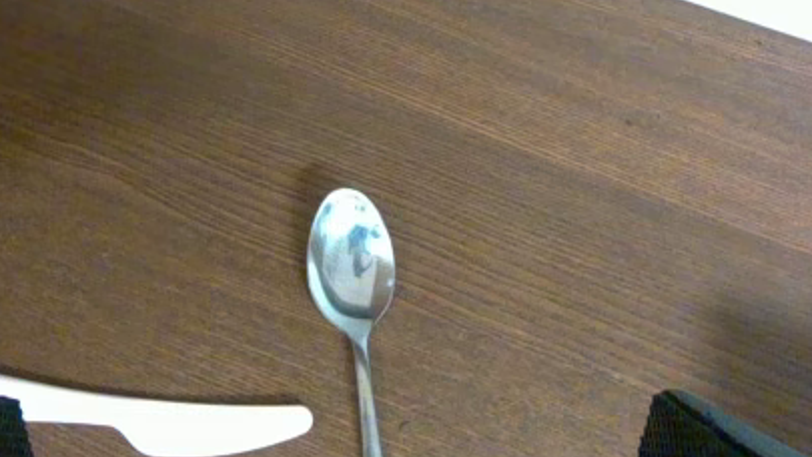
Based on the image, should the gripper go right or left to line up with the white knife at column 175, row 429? left
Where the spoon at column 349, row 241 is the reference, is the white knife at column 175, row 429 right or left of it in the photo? left
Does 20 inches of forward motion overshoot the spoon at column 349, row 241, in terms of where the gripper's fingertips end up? yes
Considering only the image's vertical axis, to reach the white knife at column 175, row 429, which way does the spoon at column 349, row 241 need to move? down
